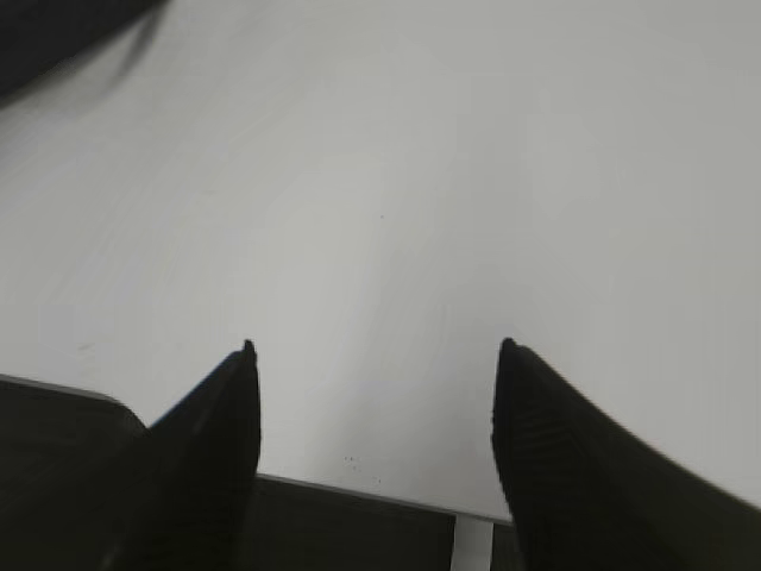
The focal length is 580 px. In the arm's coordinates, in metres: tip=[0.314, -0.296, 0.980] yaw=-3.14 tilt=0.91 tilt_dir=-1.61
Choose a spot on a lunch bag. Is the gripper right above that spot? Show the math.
Lunch bag: pixel (60, 29)
Going straight down, the gripper lands at: (347, 500)
Offset right in the image ≈ -0.207 m
Offset up in the image ≈ 0.309 m
Image right, in the arm's axes = (cos(yaw), sin(yaw)) = (cos(-3.14), sin(-3.14)) = (-1.000, -0.002)
Image up, in the arm's axes = (-sin(yaw), cos(yaw)) = (0.002, -1.000)
Move = offset right * image right + offset up * image up = -0.207 * (-1.000, -0.002) + 0.309 * (0.002, -1.000) = (0.208, -0.309) m
Target = tip + move = (0.314, -0.296) + (0.208, -0.309) = (0.522, -0.605) m
Distance to move = sqrt(0.208^2 + (-0.309)^2) = 0.372 m
Lined up (within 0.02 m)? 0.372 >= 0.02, so no
